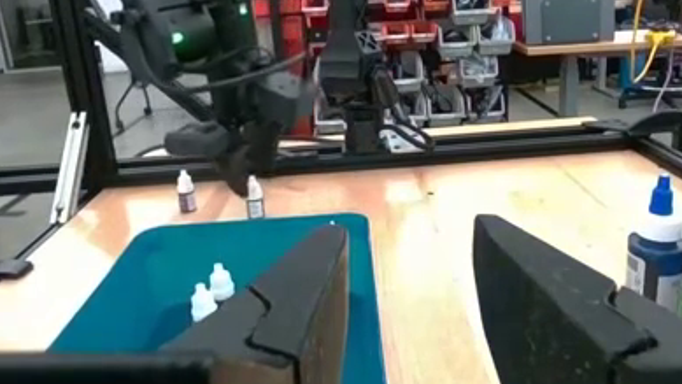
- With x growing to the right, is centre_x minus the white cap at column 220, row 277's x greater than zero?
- yes
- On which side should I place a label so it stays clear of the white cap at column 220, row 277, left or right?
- right
